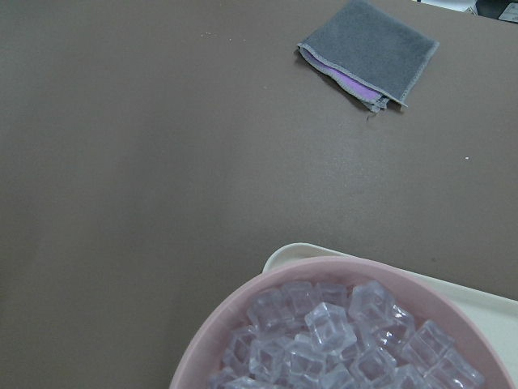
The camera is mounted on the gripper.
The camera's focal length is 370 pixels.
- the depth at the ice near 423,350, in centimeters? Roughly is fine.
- About 24 cm.
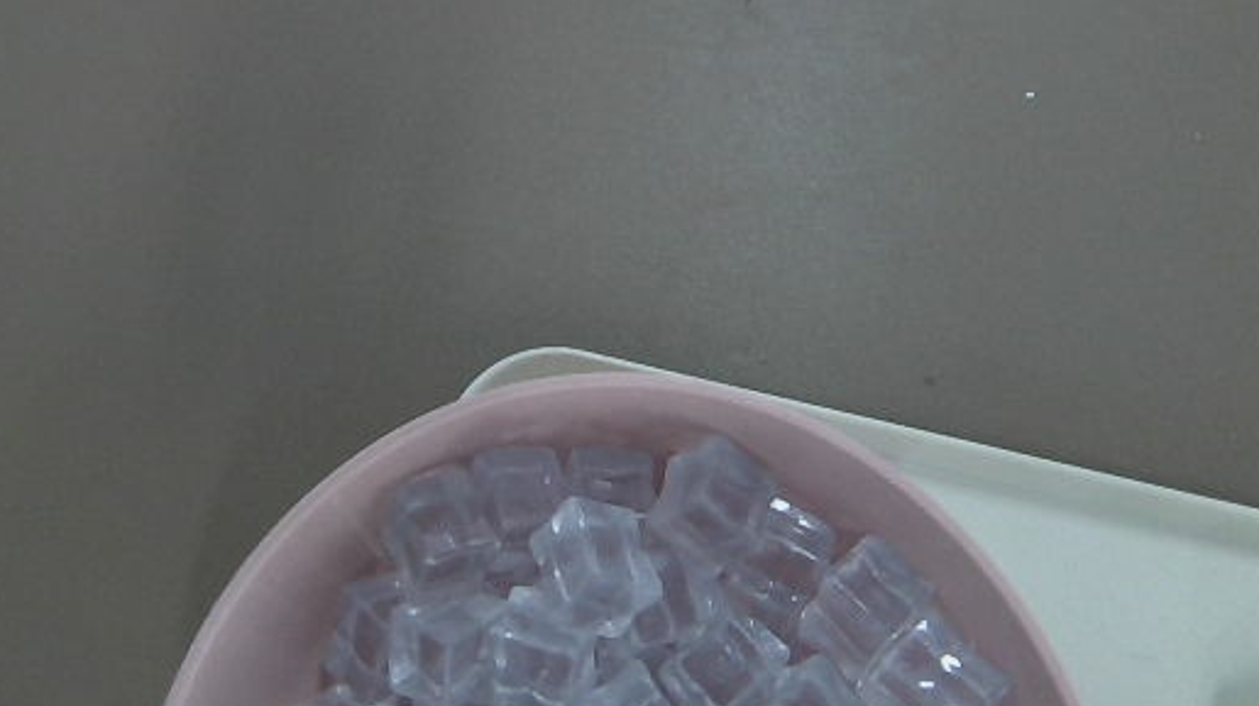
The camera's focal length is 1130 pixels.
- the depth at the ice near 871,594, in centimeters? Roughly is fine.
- About 27 cm.
